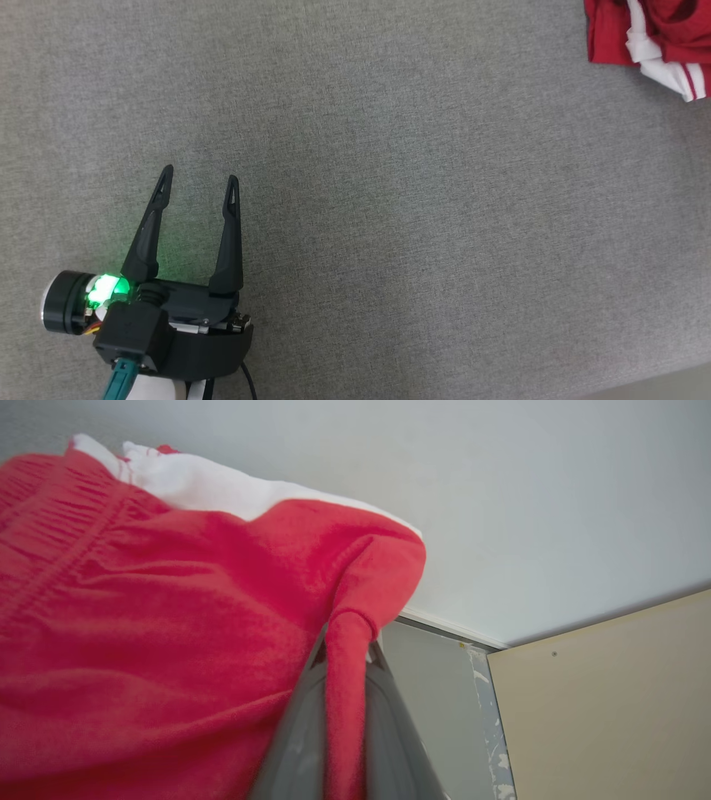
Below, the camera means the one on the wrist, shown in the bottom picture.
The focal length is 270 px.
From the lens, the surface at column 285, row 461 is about 34.7 centimeters away.
